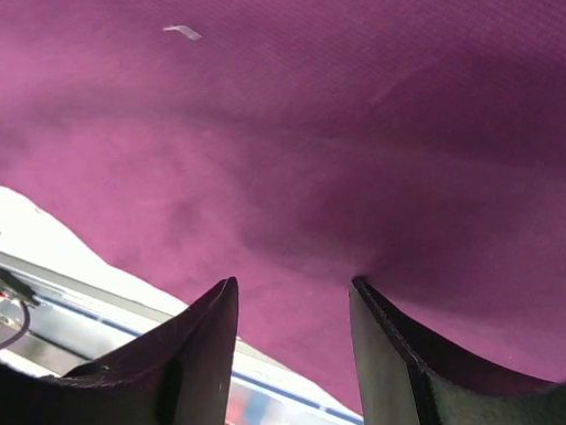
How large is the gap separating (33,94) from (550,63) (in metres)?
0.134

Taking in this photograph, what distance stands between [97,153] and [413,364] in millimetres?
124

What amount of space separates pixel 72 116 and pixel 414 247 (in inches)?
4.29

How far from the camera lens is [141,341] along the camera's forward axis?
91 mm

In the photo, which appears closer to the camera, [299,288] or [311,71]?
[311,71]

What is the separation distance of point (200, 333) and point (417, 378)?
48mm

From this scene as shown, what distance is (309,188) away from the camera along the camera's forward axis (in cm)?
11.5

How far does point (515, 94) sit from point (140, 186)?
0.124 metres

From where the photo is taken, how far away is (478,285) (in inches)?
4.56

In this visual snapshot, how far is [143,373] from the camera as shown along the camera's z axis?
0.068 m

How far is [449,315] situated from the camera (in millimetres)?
136

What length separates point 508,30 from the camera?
0.203ft

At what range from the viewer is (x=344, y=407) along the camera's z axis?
31.7 cm

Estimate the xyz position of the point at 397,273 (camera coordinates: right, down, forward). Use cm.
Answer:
(3.5, 1.8, 13.0)

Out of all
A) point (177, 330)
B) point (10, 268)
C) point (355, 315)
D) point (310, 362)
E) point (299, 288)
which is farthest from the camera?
point (10, 268)

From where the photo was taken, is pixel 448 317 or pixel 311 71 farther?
pixel 448 317

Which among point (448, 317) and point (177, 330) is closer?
point (177, 330)

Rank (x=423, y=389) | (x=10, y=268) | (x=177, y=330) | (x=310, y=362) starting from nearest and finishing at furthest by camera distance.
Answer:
(x=423, y=389)
(x=177, y=330)
(x=310, y=362)
(x=10, y=268)

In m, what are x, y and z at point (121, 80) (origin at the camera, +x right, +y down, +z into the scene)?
(-0.039, -0.032, 0.109)

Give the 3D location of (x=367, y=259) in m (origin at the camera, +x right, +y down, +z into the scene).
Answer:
(0.026, 0.015, 0.131)

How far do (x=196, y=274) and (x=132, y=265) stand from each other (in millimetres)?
44

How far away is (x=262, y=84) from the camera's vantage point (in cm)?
9.1

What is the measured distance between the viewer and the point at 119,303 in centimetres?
34.4
